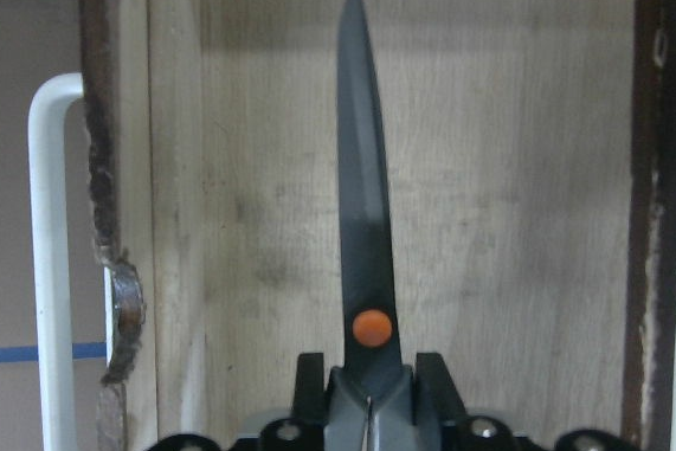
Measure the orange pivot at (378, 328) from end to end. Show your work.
Real size ≈ 1.0 cm
Edges: (353, 328), (392, 328)
Size in pixels = 392 − 353 = 39 px
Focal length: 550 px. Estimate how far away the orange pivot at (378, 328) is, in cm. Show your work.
Distance = focal length × real size / size in pixels = 550 × 1.0 / 39 = 14.1 cm
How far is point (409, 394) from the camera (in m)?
0.15
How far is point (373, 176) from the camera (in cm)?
13.2
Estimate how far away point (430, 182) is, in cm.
23.4
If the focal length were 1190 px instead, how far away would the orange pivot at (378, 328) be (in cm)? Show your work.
Distance = focal length × real size / size in pixels = 1190 × 1.0 / 39 = 30.5 cm
